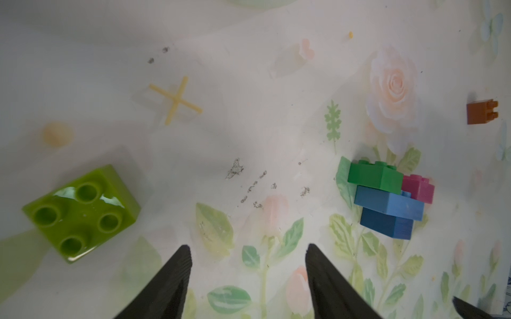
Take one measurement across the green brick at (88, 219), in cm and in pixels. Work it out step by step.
Real size ≈ 3.0 cm
Edges: (65, 185), (103, 242)
Size in pixels = √((103 - 65)² + (242 - 185)²) = 69 px
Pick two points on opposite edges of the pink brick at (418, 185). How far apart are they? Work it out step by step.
Real size ≈ 2.4 cm
Edges: (415, 199), (421, 176)
Size in pixels = √((421 - 415)² + (199 - 176)²) = 24 px
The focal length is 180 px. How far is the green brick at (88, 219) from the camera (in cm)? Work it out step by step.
Depth = focal length · real size / size in pixels = 180 · 3.0 / 69 = 7.8 cm
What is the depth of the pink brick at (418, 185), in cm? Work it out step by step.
Depth = focal length · real size / size in pixels = 180 · 2.4 / 24 = 18.0 cm
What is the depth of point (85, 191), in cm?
8.3
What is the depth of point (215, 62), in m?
0.127
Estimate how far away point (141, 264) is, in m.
0.113
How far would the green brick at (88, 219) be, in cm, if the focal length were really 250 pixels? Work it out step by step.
Depth = focal length · real size / size in pixels = 250 · 3.0 / 69 = 10.9 cm
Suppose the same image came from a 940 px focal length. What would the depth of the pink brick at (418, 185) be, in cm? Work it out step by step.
Depth = focal length · real size / size in pixels = 940 · 2.4 / 24 = 94.0 cm
